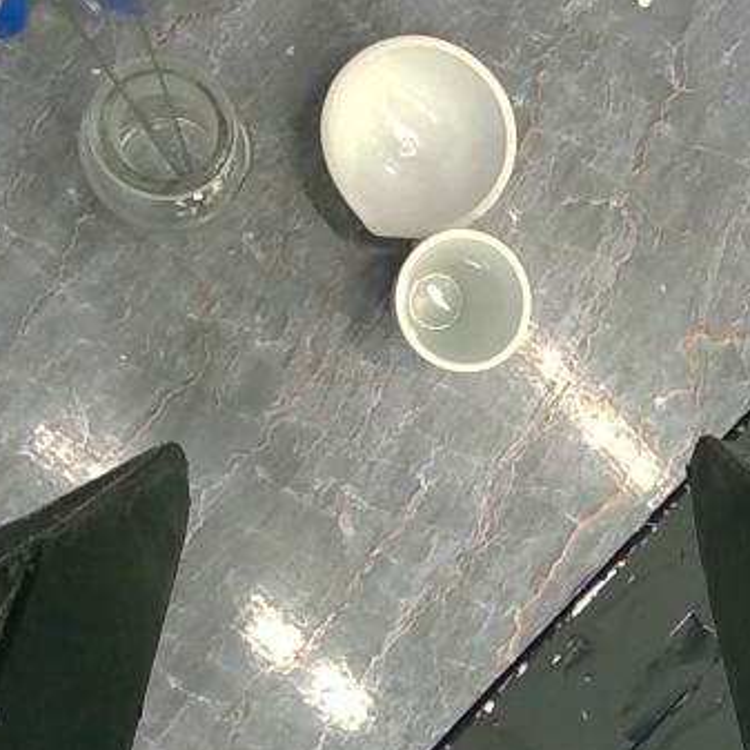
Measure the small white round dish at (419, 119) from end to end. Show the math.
Physical span ~ 6.3 cm
Edge pixels: (387, 41), (449, 227)
Span in pixels = sqrt((449 - 387)**2 + (227 - 41)**2) = 196 px
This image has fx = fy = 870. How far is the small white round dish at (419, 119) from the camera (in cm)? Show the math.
Distance from the camera = focal length * physical span / span in pixels = 870 * 6.3 / 196 = 28.0 cm
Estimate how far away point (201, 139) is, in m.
0.249
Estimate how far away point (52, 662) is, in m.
0.099
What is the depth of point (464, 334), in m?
0.294
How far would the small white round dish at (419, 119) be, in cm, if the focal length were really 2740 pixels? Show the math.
Distance from the camera = focal length * physical span / span in pixels = 2740 * 6.3 / 196 = 88.1 cm
